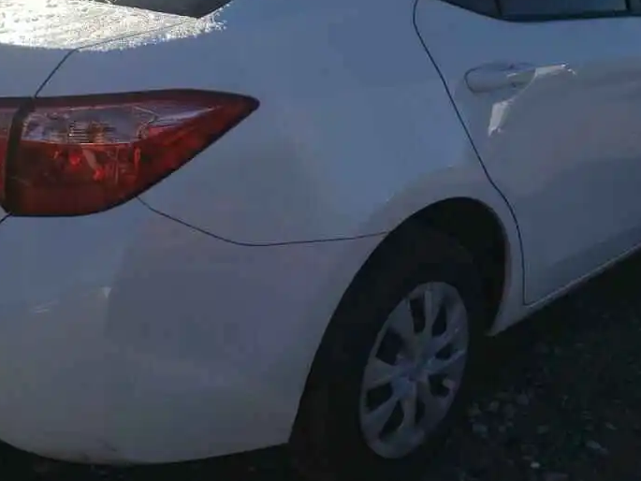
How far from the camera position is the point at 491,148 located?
2708 mm

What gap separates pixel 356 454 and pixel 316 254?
0.62m

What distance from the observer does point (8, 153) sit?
200 cm

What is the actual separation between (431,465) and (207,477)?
0.63 meters

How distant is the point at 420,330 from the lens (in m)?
2.72

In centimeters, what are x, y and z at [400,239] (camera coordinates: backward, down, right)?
(-252, 0, 20)

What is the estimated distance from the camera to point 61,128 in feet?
6.49

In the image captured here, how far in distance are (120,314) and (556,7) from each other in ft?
5.70

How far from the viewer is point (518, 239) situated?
2939 millimetres

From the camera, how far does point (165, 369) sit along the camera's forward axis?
6.99ft

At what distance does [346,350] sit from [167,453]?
47cm

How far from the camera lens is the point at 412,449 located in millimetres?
2819

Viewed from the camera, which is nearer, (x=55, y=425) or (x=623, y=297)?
(x=55, y=425)

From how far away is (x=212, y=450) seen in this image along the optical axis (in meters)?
2.32

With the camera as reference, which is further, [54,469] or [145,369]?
[54,469]

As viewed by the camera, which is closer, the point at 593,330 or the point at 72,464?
the point at 72,464

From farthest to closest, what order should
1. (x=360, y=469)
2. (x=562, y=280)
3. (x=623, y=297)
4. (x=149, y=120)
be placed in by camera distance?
(x=623, y=297) → (x=562, y=280) → (x=360, y=469) → (x=149, y=120)

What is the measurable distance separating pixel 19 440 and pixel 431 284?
3.54ft

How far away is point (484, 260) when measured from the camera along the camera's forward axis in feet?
9.76

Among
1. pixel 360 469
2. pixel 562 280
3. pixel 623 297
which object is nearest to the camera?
pixel 360 469

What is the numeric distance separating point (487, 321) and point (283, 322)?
0.97 m

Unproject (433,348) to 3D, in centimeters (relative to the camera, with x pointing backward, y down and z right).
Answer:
(-278, 28, 30)

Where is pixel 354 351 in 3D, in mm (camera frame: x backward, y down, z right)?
(-2451, 258, 79)
